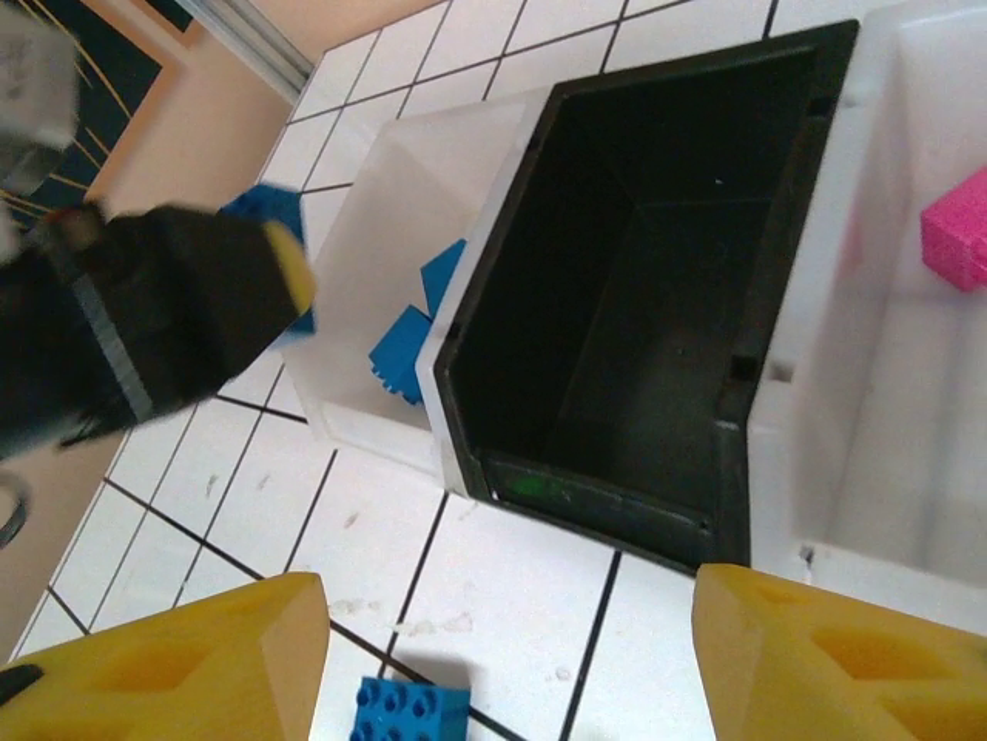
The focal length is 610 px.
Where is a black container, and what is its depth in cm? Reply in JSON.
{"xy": [648, 278], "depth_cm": 28.7}
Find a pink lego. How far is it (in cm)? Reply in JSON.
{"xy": [961, 229], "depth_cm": 18.8}
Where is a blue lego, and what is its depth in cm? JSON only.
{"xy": [414, 715], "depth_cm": 24.6}
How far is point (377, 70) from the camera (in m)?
0.58
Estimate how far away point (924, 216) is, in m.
0.20
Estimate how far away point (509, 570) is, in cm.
27.4
